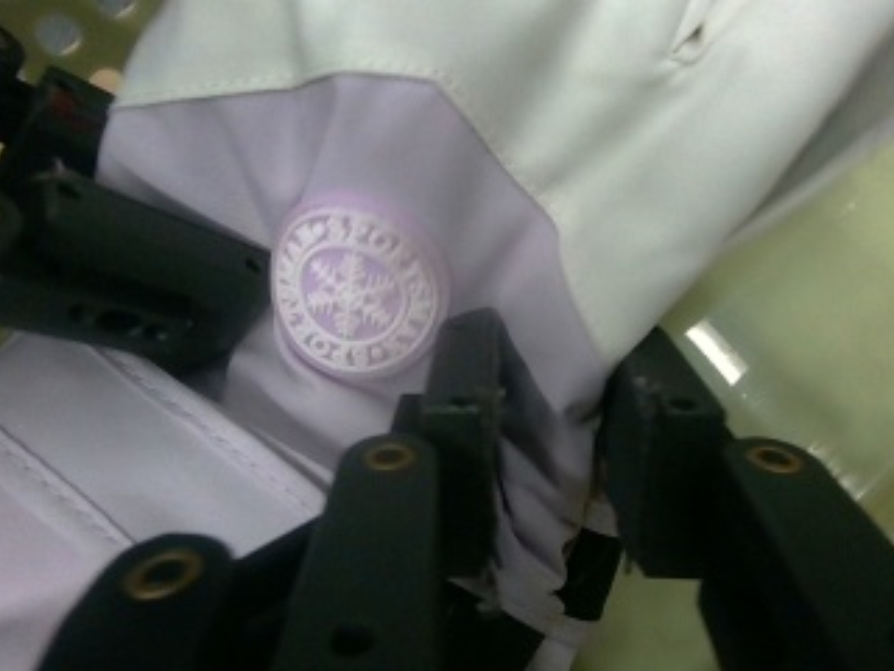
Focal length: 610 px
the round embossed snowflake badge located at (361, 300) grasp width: 2.5 cm
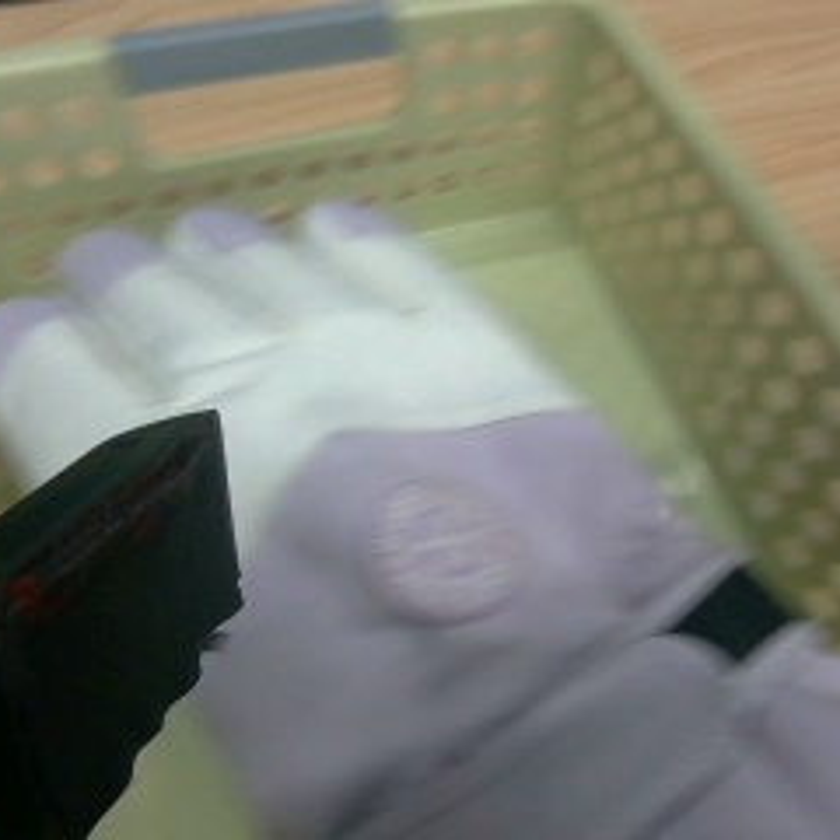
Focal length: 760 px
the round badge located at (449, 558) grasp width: 2.9 cm
